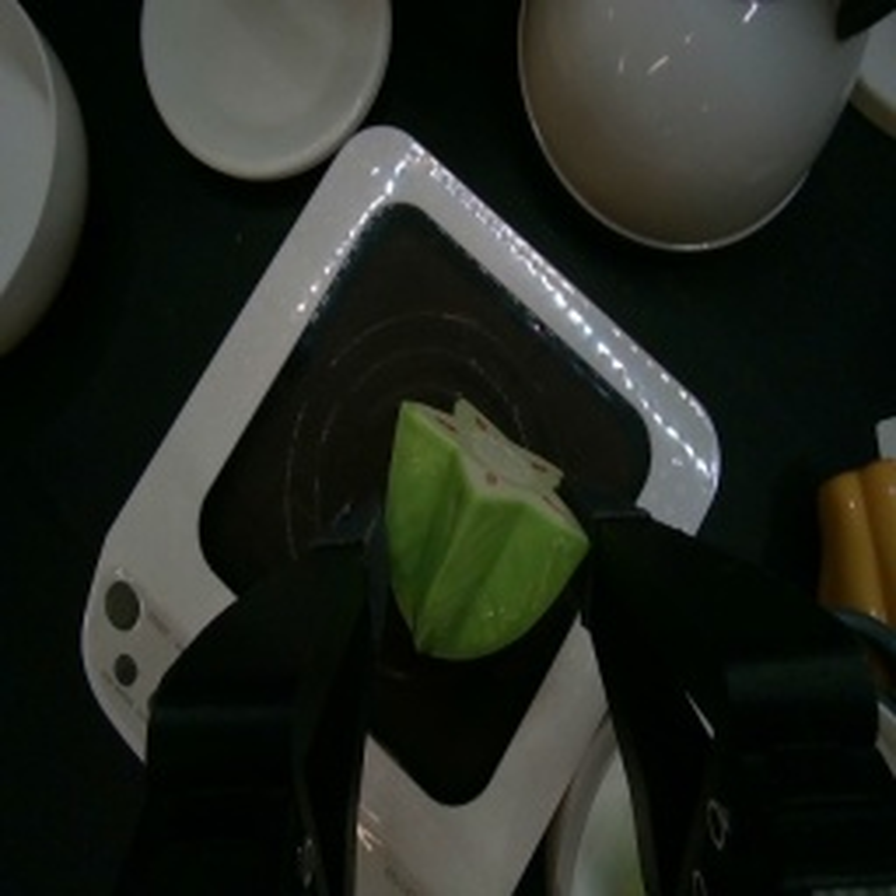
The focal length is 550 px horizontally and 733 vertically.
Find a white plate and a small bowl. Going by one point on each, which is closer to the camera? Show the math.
White plate: pixel (257, 92), depth ≈ 21.3 cm
Small bowl: pixel (57, 176), depth ≈ 18.6 cm
Depths: 18.6 < 21.3
Closer: small bowl
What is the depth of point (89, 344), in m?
0.210
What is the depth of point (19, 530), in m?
0.204
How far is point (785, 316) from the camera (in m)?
0.204
